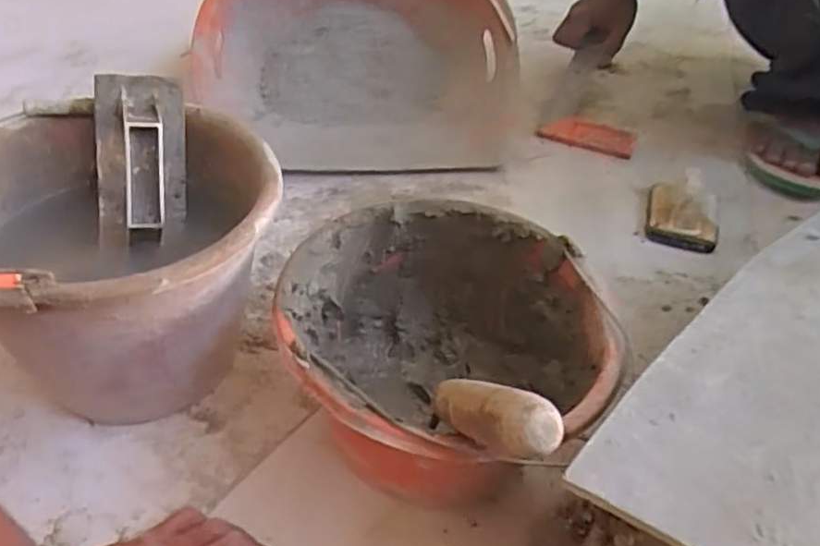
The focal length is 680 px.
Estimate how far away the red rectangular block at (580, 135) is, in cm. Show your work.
Edge pixels: (539, 127), (633, 150)
True size: about 12.9 cm
Size in the image = sqrt((633 - 539)^2 + (150 - 127)^2) = 97 px
Depth = focal length * true size / size in the image = 680 * 12.9 / 97 = 90.4 cm
